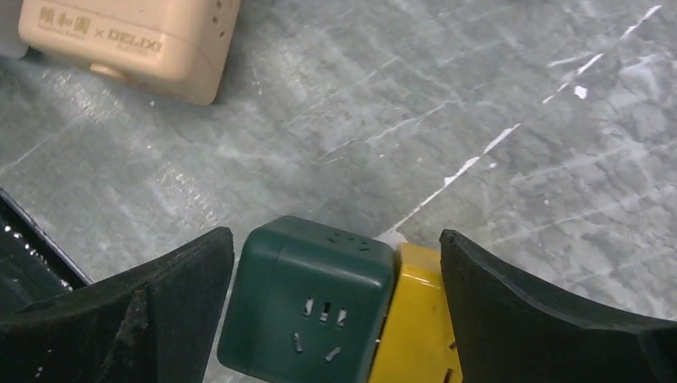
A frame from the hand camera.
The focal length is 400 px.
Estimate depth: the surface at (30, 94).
About 0.190 m.
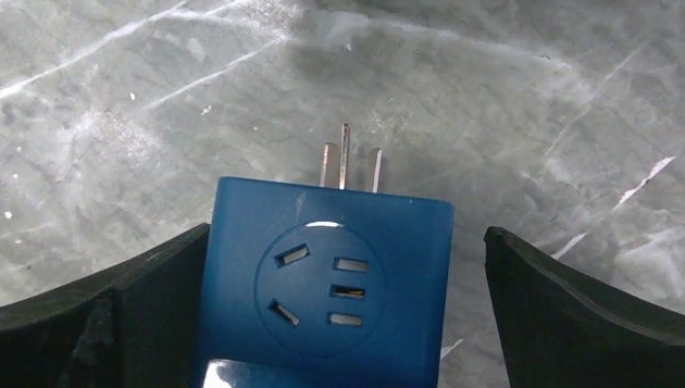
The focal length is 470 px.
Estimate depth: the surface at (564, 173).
About 0.162 m.
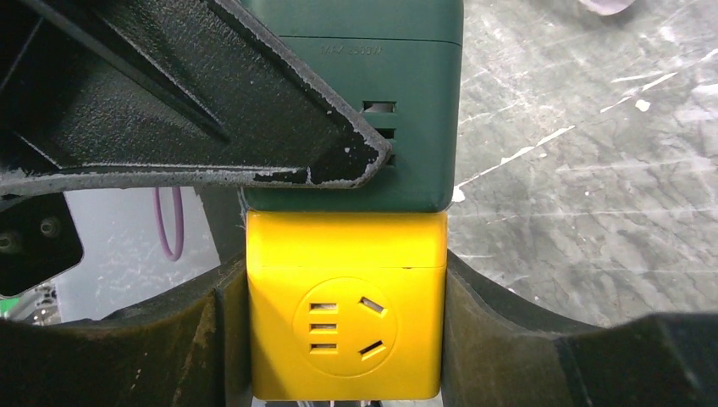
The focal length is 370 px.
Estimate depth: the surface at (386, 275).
About 0.101 m.
